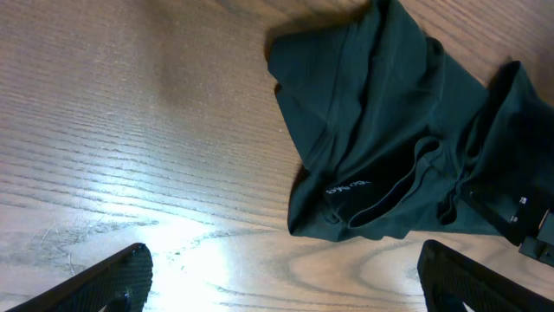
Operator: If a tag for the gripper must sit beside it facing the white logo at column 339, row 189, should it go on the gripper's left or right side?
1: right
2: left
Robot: 1
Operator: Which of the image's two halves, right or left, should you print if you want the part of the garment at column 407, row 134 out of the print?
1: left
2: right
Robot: 1
